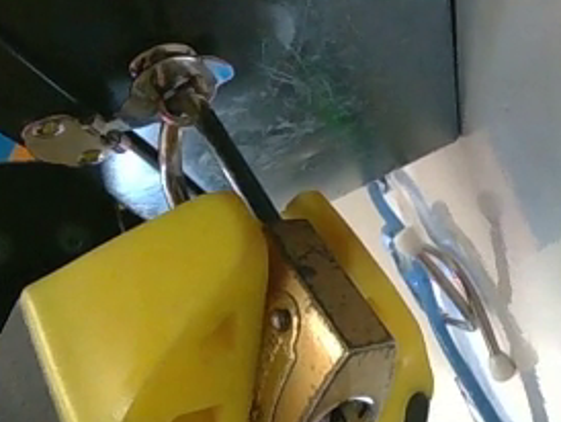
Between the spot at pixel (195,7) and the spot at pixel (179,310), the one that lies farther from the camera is the spot at pixel (195,7).
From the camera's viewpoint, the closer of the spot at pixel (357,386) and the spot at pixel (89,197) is the spot at pixel (357,386).
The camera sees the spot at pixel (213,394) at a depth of 11.2 centimeters.
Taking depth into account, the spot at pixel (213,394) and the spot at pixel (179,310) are 1.3 centimeters apart.
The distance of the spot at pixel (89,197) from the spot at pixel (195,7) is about 8.0 centimeters.
